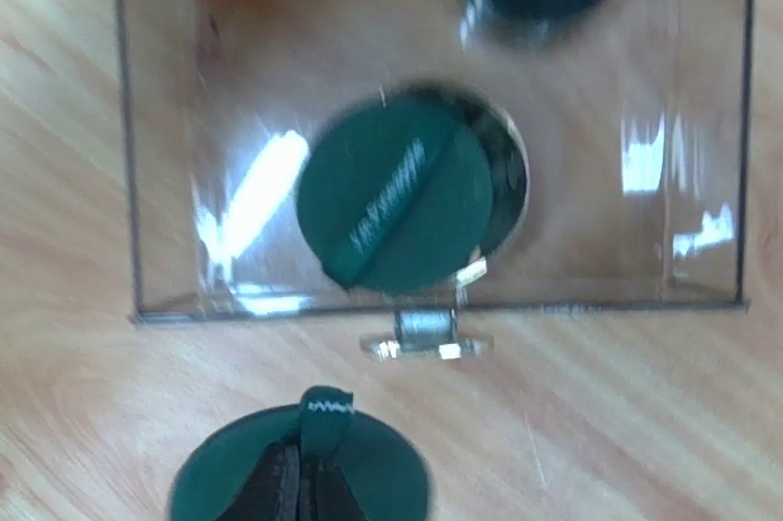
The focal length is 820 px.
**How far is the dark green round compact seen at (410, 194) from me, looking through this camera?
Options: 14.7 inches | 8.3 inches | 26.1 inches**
8.3 inches

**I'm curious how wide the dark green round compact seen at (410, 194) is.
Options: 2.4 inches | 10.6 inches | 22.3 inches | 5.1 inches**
2.4 inches

